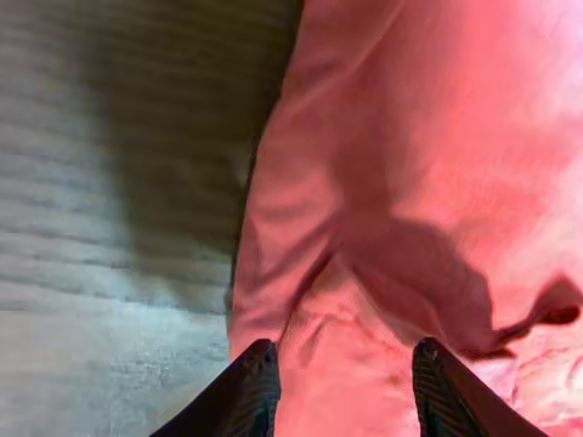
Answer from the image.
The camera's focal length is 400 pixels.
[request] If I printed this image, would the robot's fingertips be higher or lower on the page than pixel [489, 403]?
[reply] Higher.
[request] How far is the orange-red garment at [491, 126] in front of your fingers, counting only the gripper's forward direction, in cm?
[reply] Around 4.3 cm.
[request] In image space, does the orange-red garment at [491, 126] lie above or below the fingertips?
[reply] Above.
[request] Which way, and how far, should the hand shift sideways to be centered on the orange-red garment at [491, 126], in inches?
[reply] 1.7 in to the right.
